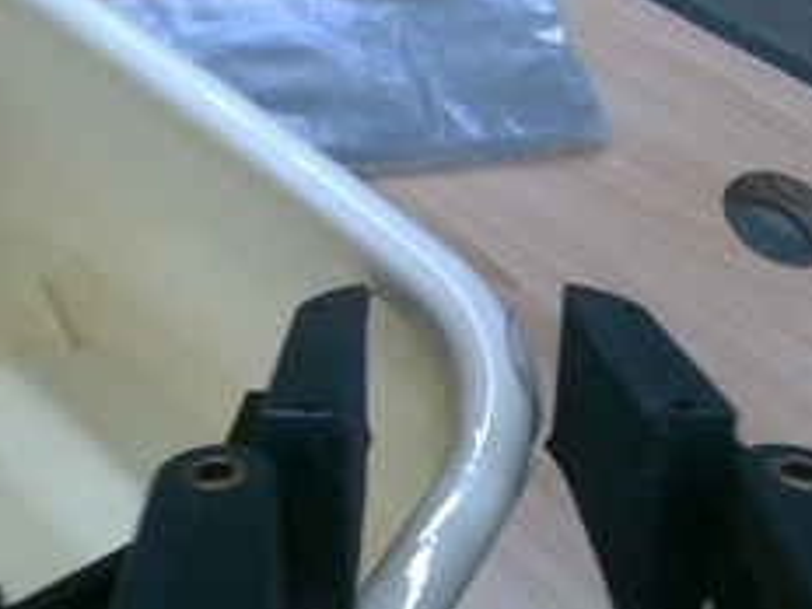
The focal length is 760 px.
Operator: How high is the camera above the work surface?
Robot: 22.8 cm
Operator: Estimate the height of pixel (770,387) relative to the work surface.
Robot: 0.0 cm
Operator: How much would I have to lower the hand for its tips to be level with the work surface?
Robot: 13.0 cm
